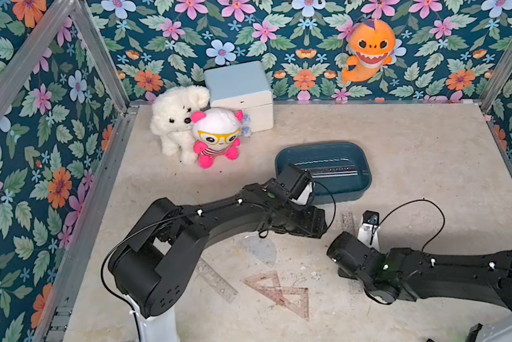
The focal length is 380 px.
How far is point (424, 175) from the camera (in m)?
1.06
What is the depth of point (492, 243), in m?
0.94
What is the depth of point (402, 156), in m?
1.10
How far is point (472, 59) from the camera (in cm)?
114.4
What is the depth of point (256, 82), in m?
1.06
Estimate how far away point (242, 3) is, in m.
1.01
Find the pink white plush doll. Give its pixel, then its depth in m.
(217, 131), 0.954 m
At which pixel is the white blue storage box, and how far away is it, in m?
(245, 87), 1.043 m
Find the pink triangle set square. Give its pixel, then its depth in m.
(275, 291), 0.857 m
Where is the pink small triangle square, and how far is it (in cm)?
(297, 300), 84.7 cm
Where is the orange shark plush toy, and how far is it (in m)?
(372, 41), 0.983 m
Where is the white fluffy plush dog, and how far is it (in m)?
(172, 109), 0.949 m
